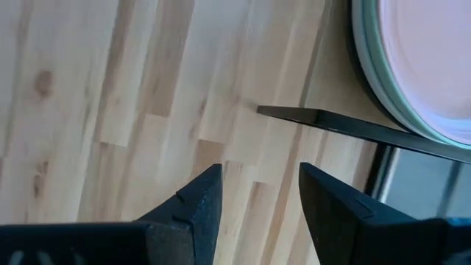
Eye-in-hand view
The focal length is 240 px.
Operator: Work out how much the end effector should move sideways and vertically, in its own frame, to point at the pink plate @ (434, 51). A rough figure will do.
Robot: It's 12 cm right and 5 cm up.
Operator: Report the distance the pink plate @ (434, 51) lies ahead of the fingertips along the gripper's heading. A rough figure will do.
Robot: Still 8 cm.
